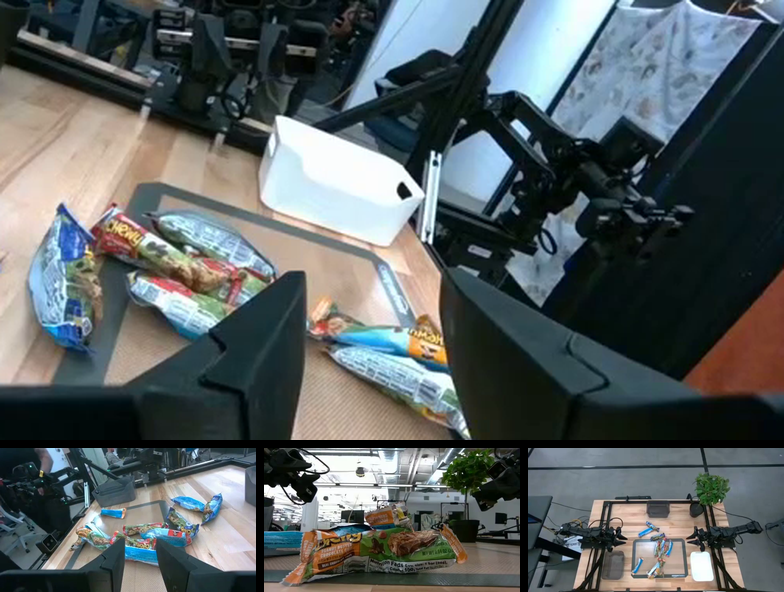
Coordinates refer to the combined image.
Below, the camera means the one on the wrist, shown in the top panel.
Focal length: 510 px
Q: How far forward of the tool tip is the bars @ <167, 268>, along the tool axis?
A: Approximately 0.230 meters.
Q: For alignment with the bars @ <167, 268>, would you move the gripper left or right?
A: Going by the photo, left.
